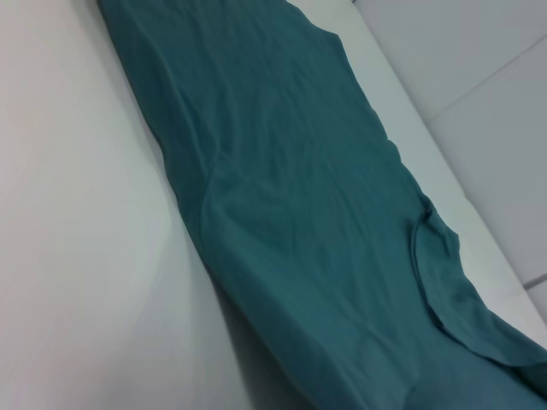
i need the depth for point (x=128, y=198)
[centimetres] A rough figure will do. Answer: It's about 28 cm away.
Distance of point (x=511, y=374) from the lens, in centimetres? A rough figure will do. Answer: Somewhere near 54 cm.
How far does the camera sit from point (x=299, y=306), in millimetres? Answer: Its depth is about 331 mm.
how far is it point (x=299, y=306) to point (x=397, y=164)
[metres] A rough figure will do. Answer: It's about 0.40 m.
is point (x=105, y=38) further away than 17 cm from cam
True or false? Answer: True.
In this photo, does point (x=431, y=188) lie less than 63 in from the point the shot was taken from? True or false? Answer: True.
